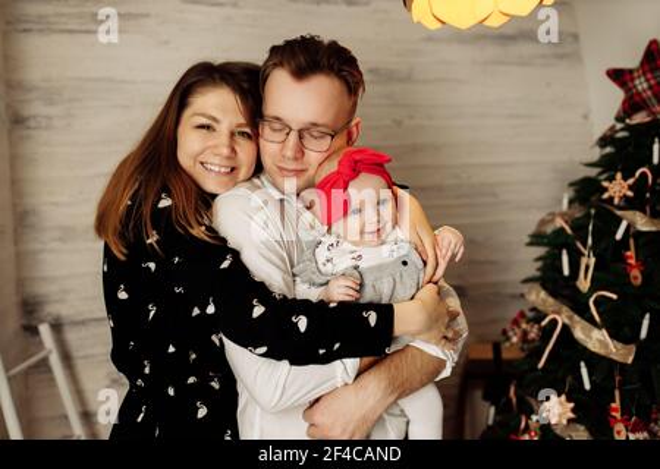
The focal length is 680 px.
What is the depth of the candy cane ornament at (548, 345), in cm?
140.0
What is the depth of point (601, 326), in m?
1.336
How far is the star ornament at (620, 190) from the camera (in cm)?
133.8
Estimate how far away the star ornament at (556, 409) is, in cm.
135.2
